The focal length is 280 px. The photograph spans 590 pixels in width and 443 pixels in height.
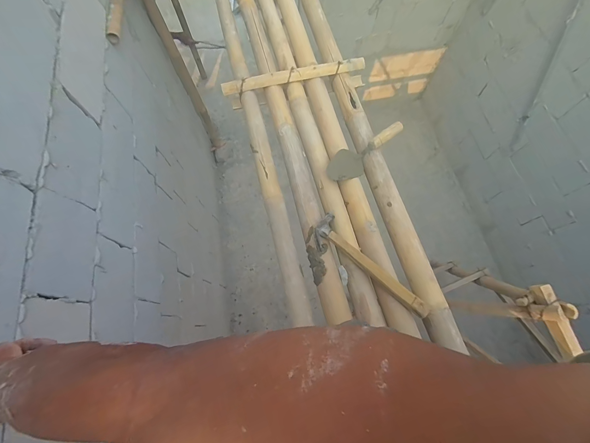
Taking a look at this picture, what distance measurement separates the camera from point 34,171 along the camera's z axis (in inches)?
25.10

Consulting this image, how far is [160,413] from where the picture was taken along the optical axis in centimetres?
16.3

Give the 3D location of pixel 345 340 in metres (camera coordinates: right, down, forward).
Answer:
(0.027, 0.064, 0.147)

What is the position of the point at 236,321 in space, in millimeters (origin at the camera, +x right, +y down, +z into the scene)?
(-491, 830, 2293)

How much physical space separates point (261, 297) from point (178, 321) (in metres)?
1.212

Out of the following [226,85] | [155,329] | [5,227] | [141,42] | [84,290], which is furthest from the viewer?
[141,42]

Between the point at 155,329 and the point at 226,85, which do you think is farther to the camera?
the point at 155,329

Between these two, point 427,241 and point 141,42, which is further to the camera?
point 427,241

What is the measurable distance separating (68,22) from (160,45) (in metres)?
1.095

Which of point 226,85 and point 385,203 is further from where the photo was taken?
point 226,85

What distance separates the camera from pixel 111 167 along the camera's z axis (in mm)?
960

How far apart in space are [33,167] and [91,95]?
0.432 meters

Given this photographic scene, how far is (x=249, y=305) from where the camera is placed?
240.0 centimetres

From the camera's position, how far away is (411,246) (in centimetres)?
68.6

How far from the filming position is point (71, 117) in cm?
80.1

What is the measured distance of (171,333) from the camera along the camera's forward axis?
47.66 inches

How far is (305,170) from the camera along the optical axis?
77.4 centimetres

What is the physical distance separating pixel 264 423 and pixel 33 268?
714 millimetres

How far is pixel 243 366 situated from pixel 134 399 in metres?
0.077

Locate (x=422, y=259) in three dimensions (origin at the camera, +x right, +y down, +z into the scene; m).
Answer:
(0.313, 0.094, 0.677)

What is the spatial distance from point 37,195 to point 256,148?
0.530 metres

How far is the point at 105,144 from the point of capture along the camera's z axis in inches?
37.73

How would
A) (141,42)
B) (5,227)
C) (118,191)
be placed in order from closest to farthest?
(5,227) → (118,191) → (141,42)
